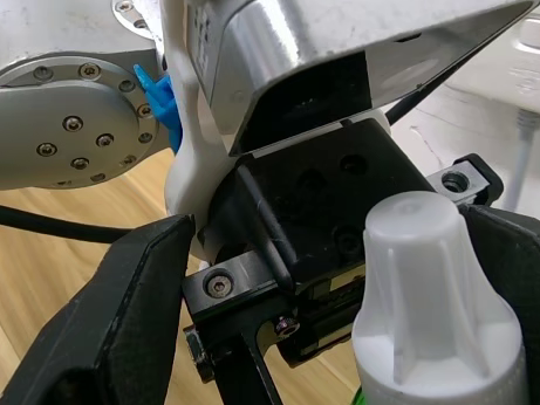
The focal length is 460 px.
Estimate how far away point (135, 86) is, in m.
0.140
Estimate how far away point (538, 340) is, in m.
0.075
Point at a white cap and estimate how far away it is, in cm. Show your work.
Location: (430, 294)
Edge pixels: (351, 336), (518, 319)
Span in the image = √((518 - 351)² + (336 - 319)²) = 168 px
Real span ≈ 2.7 cm
Distance from the camera = focal length × real span / span in the image = 460 × 2.7 / 168 = 7.4 cm
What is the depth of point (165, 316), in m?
0.084
